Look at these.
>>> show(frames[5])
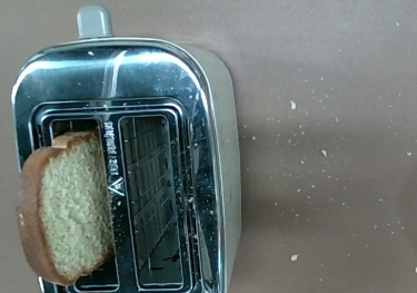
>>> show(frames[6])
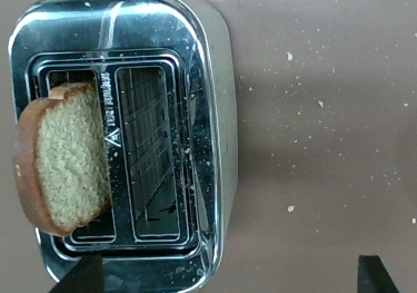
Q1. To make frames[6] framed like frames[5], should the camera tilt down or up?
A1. up

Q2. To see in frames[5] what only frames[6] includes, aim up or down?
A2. down

